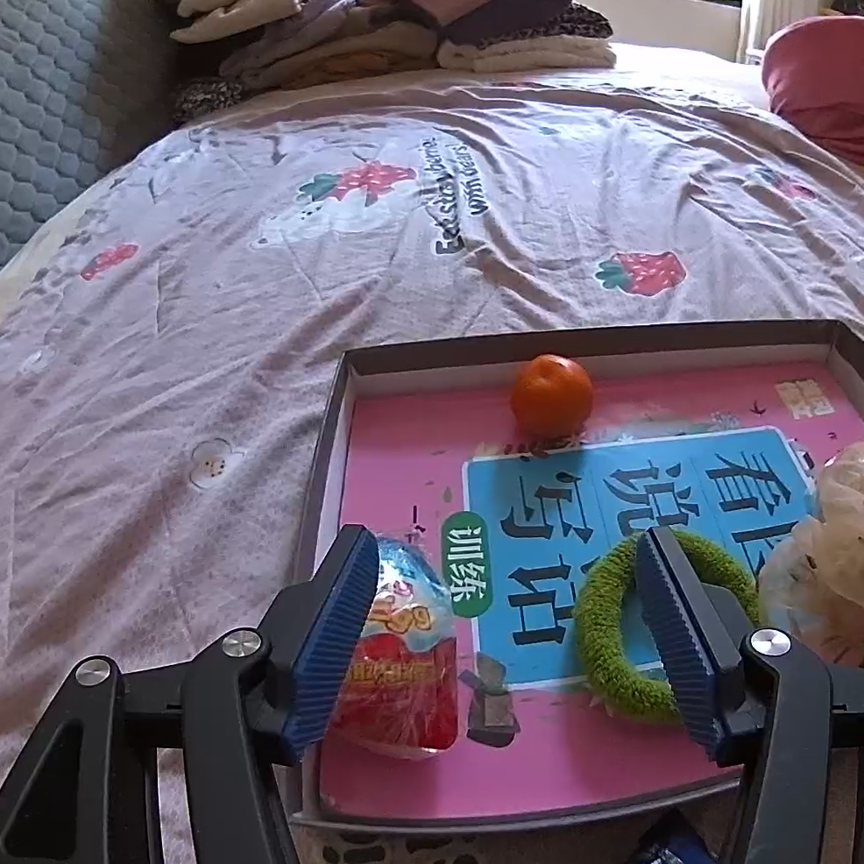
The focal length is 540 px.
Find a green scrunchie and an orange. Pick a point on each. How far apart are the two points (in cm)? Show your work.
Green scrunchie: at (615, 679), depth: about 15.9 cm
Orange: at (552, 394), depth: about 25.3 cm
Difference in the image plane: about 9.5 cm
Depth difference = 25.3 - 15.9 = 9.4 cm
Straight-line distance = sqrt(difference in the image plane^2 + depth difference^2) = sqrt(9.5^2 + 9.4^2) = 13.4 cm
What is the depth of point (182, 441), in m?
0.256
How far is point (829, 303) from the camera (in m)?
0.363
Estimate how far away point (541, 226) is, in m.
0.425
